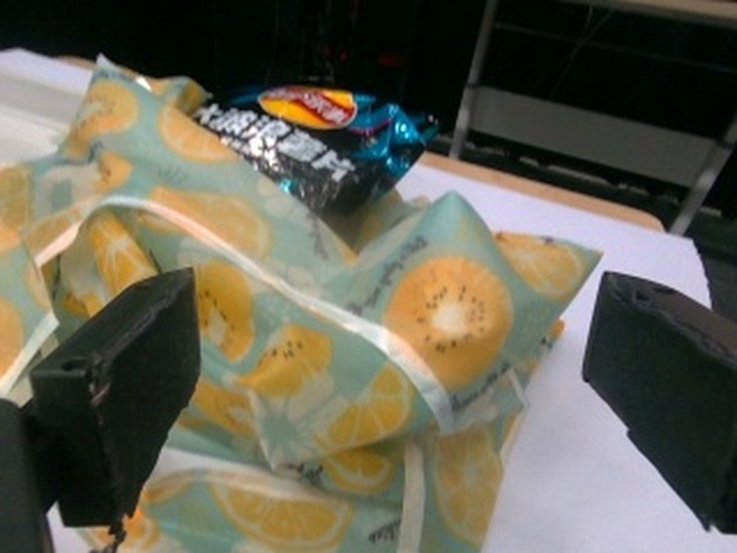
Let me know the depth of point <114, 137>. Answer in millimeters. No need to be exact. 216mm
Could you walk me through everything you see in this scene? A soft, crumpled bag or wrap printed with orange fruit slices on a pale green background sits on a white surface, with a shiny black and blue snack packet at its top. Two dark gripper jaws reach in from the left and right. The background is mostly dark, with a pale metal frame at the upper right.
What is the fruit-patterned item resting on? A white tabletop surface
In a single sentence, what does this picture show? A gripper's two dark jaws are positioned on either side of a crumpled fruit-print bag or wrap, with a shiny snack packet at its top.
Can you tell me which is farther away, point <708, 74> or point <286, 144>? Point <708, 74>
what is distance of the point seen at <316, 346> to the camera
Answer in millimeters. No need to be exact. 144mm
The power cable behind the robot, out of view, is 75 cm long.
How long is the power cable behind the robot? The power cable behind the robot is 75 cm long.
